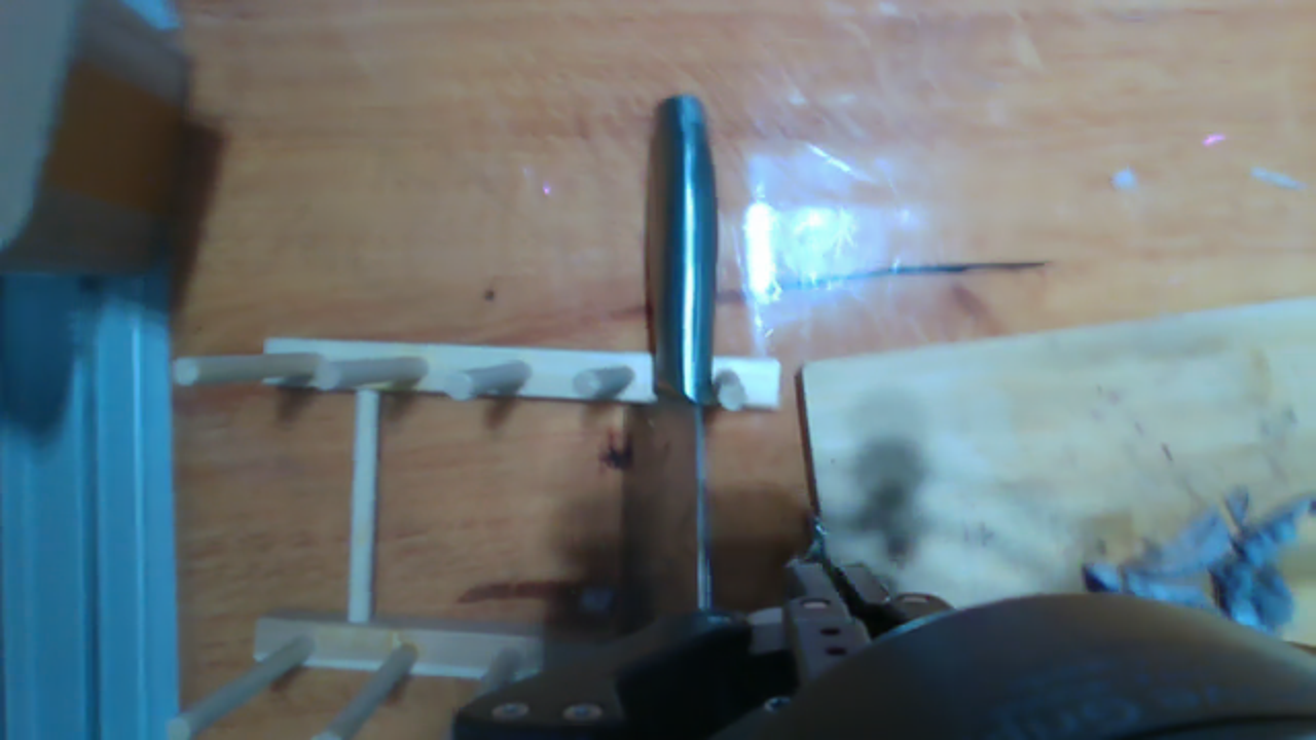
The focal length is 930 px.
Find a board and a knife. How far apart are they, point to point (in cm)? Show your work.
Board: at (1016, 453), depth ≈ 37.2 cm
Knife: at (665, 492), depth ≈ 35.1 cm
Offset in the image plane ≈ 14.1 cm
Depth offset = 37.2 - 35.1 = 2.1 cm
Total distance = √(offset in the image plane² + depth offset²) = √(14.1² + 2.1²) = 14.3 cm
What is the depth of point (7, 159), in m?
0.280
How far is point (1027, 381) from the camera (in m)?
0.372
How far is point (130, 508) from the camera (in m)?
0.408
